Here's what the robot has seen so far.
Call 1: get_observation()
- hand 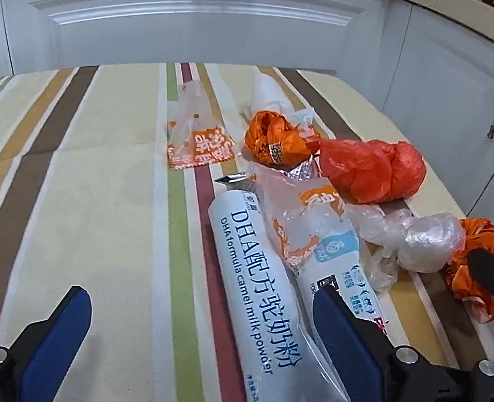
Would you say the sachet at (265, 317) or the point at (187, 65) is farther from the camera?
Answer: The point at (187, 65).
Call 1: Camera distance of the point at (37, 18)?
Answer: Approx. 15.0 inches.
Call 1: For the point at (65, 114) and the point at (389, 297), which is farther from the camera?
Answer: The point at (65, 114).
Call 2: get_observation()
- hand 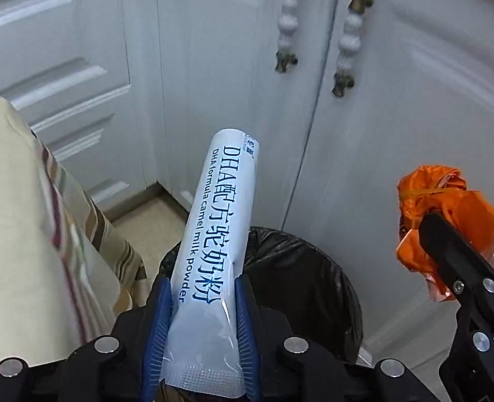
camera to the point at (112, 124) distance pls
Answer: Approx. 25.4 inches.
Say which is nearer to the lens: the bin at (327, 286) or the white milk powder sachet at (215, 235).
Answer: The white milk powder sachet.
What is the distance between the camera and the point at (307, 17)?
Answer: Approx. 12.1 inches.
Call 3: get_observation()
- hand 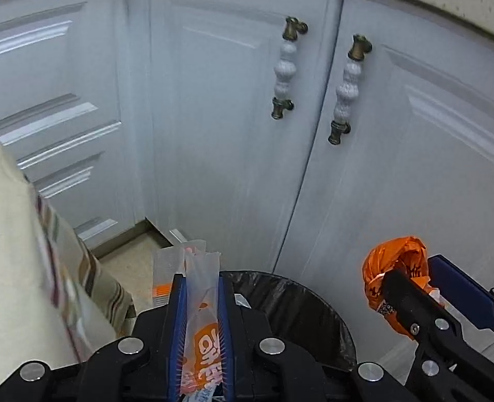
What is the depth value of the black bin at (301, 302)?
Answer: Approx. 17.6 inches.
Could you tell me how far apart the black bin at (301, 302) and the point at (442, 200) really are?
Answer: Approx. 9.9 inches.
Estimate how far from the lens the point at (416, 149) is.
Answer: Approx. 11.3 inches.
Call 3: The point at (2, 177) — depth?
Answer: Approx. 8.5 inches.
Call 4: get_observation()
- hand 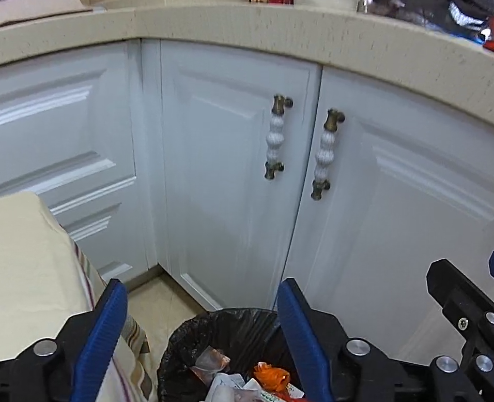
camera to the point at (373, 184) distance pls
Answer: Approx. 14.5 inches.
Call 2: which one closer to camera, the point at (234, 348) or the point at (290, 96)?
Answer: The point at (234, 348).
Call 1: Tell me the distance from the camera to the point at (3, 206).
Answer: Approx. 7.1 inches.
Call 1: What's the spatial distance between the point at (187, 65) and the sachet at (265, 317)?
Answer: Approx. 14.8 inches.
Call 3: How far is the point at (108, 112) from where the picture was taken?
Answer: Approx. 23.2 inches.
